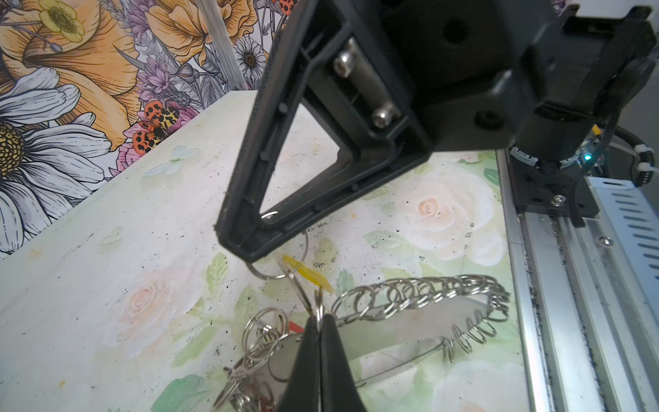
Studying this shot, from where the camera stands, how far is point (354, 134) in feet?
0.294

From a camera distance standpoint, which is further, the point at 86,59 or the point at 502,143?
the point at 86,59

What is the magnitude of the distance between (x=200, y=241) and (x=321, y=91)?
315 millimetres

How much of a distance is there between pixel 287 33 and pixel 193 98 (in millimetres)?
762

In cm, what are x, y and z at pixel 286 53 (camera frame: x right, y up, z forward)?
(-1.0, 3.9, 6.6)

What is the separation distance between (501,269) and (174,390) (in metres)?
0.330

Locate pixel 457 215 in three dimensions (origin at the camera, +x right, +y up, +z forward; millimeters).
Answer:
(166, -19, 283)

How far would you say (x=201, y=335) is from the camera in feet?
0.787

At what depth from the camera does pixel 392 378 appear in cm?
18.8

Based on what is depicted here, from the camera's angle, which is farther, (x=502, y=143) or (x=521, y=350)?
(x=521, y=350)

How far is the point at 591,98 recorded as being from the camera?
0.220 meters

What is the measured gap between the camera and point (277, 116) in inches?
2.86

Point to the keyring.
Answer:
[406,295]

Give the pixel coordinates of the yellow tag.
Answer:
(309,274)

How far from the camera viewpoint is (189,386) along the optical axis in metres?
0.211

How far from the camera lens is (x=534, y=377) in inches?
6.92

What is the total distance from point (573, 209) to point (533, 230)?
0.045 m

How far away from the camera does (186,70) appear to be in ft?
2.169

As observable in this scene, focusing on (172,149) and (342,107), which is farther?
(172,149)
